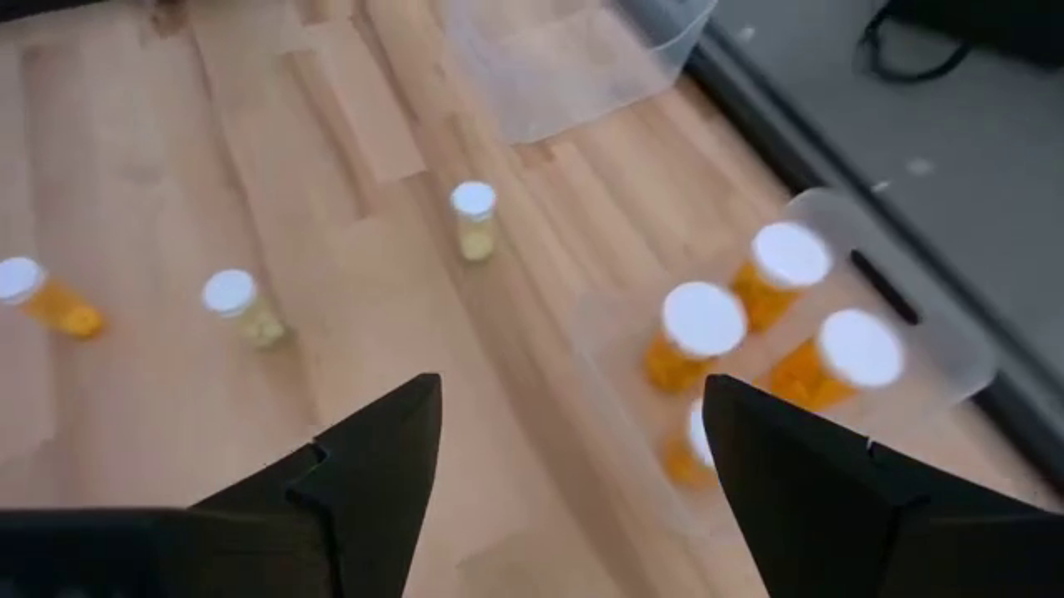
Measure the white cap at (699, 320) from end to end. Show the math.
Physical span ≈ 4.5 cm
Edges: (662, 320), (745, 320)
Span in pixels = 745 - 662 = 83 px
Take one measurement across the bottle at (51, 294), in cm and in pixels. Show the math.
Physical span ≈ 2.5 cm
Edges: (39, 319), (59, 281)
Span in pixels = sqrt((59 - 39)^2 + (319 - 281)^2) = 43 px
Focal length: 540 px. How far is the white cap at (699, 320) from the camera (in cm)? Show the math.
Depth = focal length * physical span / span in pixels = 540 * 4.5 / 83 = 29.3 cm
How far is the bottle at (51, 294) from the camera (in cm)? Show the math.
Depth = focal length * physical span / span in pixels = 540 * 2.5 / 43 = 31.4 cm
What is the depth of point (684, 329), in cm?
28.7
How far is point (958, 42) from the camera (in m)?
1.931
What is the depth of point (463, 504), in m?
0.311
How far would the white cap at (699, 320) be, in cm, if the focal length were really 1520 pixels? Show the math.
Depth = focal length * physical span / span in pixels = 1520 * 4.5 / 83 = 82.4 cm
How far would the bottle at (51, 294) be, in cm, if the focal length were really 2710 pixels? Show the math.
Depth = focal length * physical span / span in pixels = 2710 * 2.5 / 43 = 157.6 cm
